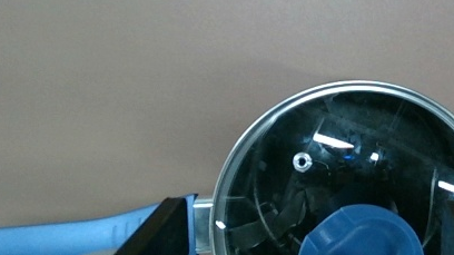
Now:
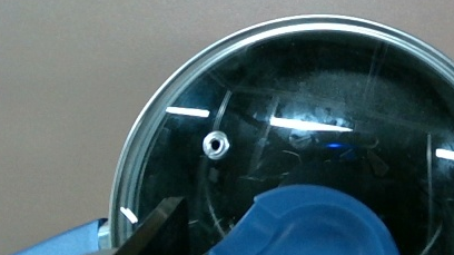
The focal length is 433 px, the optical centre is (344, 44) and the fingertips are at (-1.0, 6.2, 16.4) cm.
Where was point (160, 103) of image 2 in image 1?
[262, 124]
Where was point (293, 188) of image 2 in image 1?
[362, 206]
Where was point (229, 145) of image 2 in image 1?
[311, 163]
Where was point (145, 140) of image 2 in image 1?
[246, 145]
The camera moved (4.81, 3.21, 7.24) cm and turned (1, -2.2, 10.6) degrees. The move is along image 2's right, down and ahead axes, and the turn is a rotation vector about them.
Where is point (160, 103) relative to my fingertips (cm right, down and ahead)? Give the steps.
In image 1: (262, 124)
Lens distortion: small
Corrected for the turn = (262, 124) rotated by (-1, 2.2, -10.6) degrees = (295, 143)
Parallax in x = 295 - 160 = 135 px
Pixels from centre = 295 - 344 = -49 px
Depth = (focal length · move right - pixels from centre · move ahead) / parallax = (433 · 4.81 - (-49) · 7.24) / 135 = (2082.73 - (-354.76)) / 135 = 2437.49 / 135 = 18.1 cm
Right of the camera = (x - centre x) · depth / focal length = (160 - 344) · 18.1 / 433 = -7.7 cm
Down from the camera = (y - centre y) · depth / focal length = (103 - 44) · 18.1 / 433 = 2.5 cm
Offset = (right, down, depth) - fingertips = (-7.7, 2.5, 18.1) - (-1.0, 6.2, 16.4) = (-6.7, -3.7, 1.7) cm
Would the fingertips close on that exact spot? no
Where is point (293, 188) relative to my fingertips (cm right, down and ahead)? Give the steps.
In image 1: (362, 206)
Lens distortion: small
Corrected for the turn = (362, 206) rotated by (-1, 2.2, -10.6) degrees = (409, 208)
Parallax in x = 409 - 293 = 116 px
Pixels from centre = 409 - 344 = 65 px
Depth = (focal length · move right - pixels from centre · move ahead) / parallax = (433 · 4.81 - 65 · 7.24) / 116 = (2082.73 - 470.6) / 116 = 1612.13 / 116 = 13.9 cm
Right of the camera = (x - centre x) · depth / focal length = (293 - 344) · 13.9 / 433 = -1.6 cm
Down from the camera = (y - centre y) · depth / focal length = (188 - 44) · 13.9 / 433 = 4.6 cm
Offset = (right, down, depth) - fingertips = (-1.6, 4.6, 13.9) - (-1.0, 6.2, 16.4) = (-0.6, -1.6, -2.5) cm
Would the fingertips close on that exact spot? no
